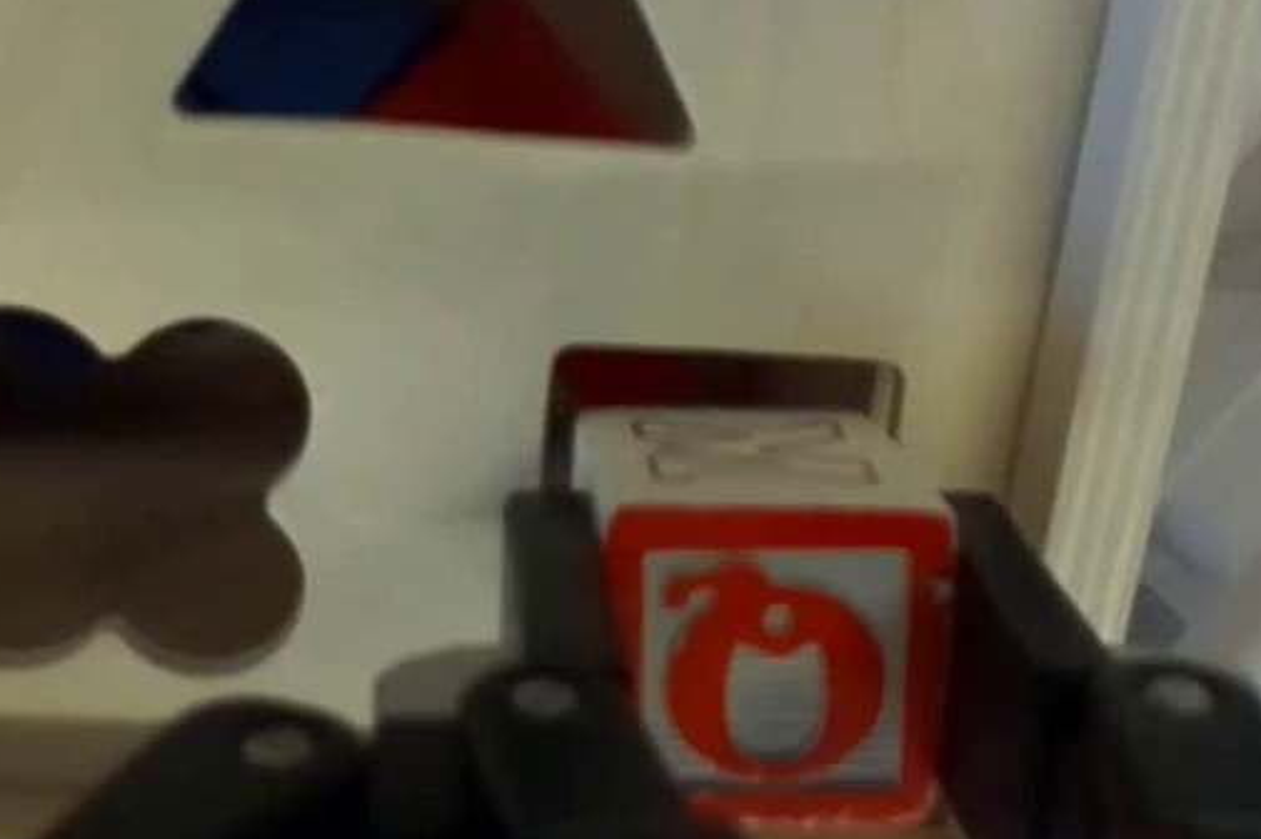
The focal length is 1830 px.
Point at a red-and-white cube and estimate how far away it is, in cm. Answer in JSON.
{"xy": [780, 680], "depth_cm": 15.7}
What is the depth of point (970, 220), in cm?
17.5
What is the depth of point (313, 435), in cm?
18.2
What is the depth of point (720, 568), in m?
0.156
